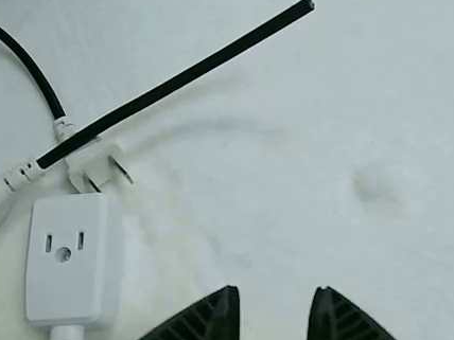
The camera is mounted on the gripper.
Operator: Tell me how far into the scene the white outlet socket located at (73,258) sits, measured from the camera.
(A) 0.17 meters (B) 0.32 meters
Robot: A
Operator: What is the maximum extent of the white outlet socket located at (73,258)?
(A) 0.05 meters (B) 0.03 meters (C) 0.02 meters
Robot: A
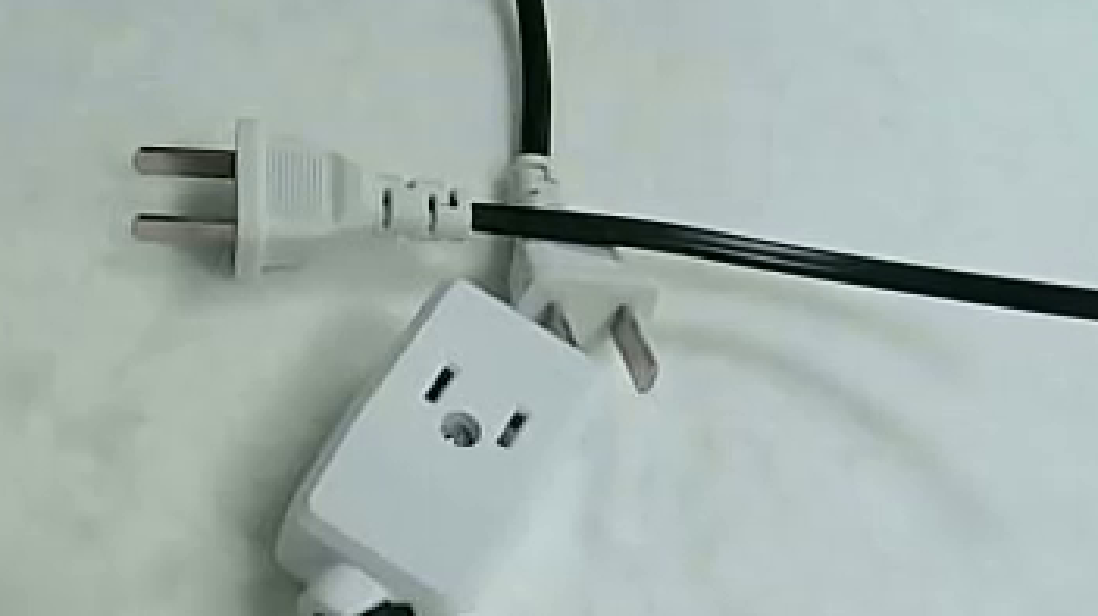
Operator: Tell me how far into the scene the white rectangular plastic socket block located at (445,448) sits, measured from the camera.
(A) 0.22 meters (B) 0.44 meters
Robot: A
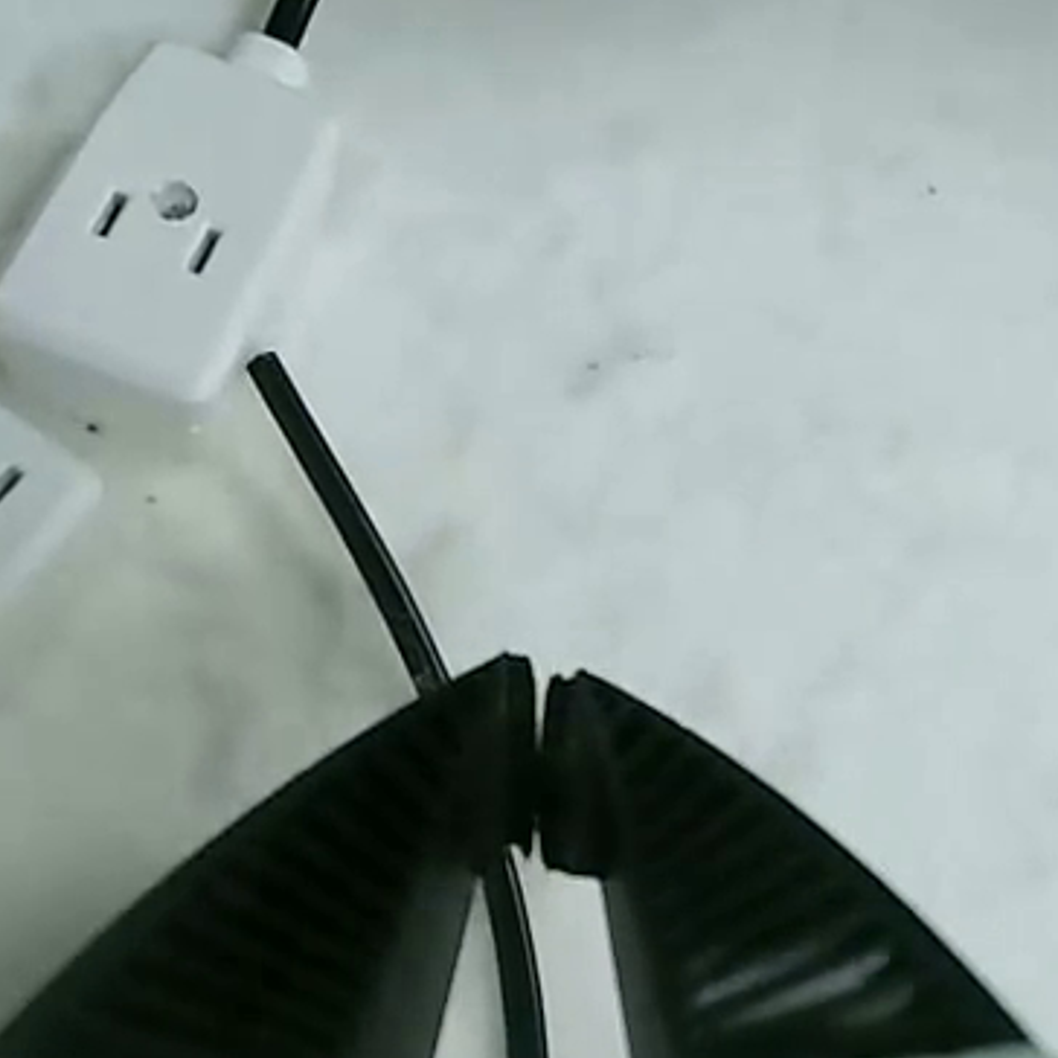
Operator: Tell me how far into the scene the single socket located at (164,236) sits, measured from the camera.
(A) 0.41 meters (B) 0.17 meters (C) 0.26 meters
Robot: B
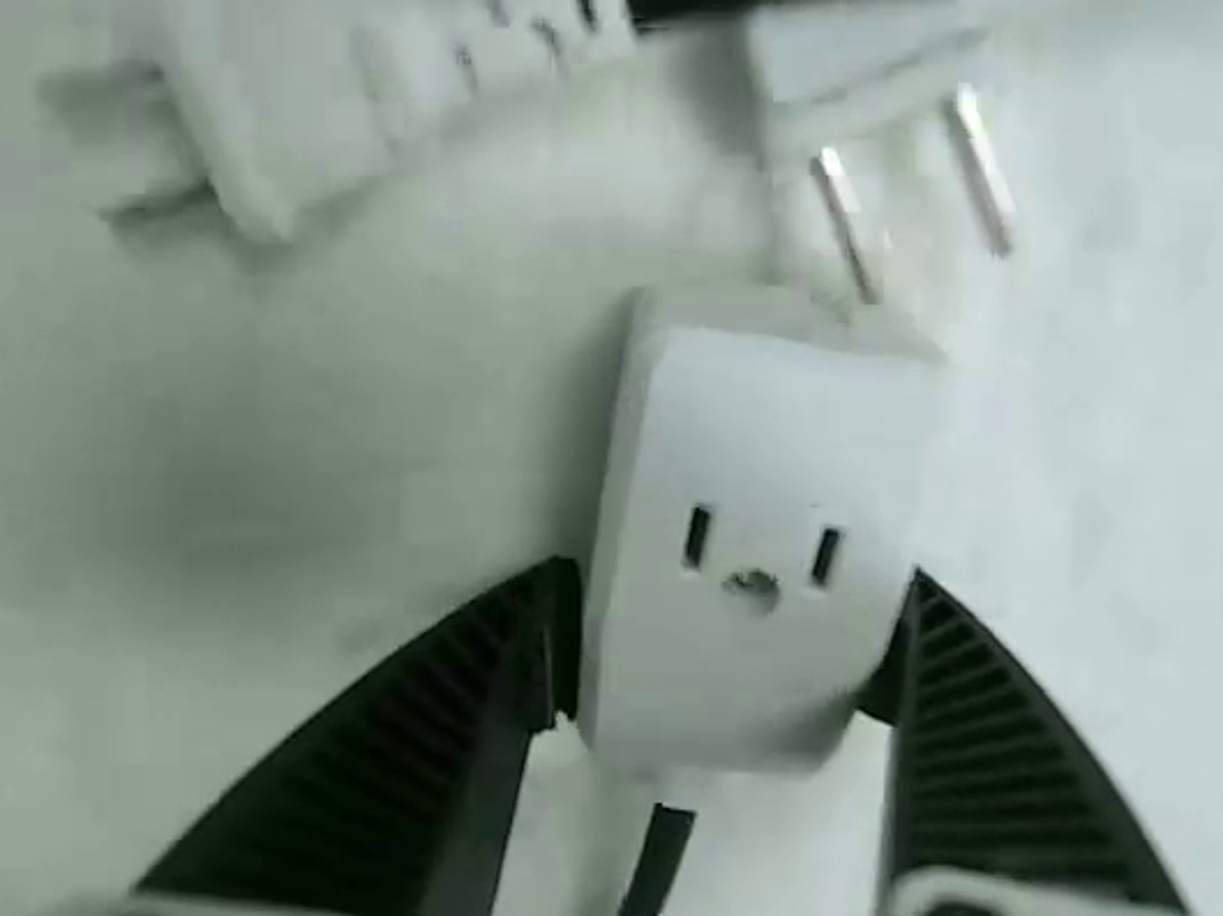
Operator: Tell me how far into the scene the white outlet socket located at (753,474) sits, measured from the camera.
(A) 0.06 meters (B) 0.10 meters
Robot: B
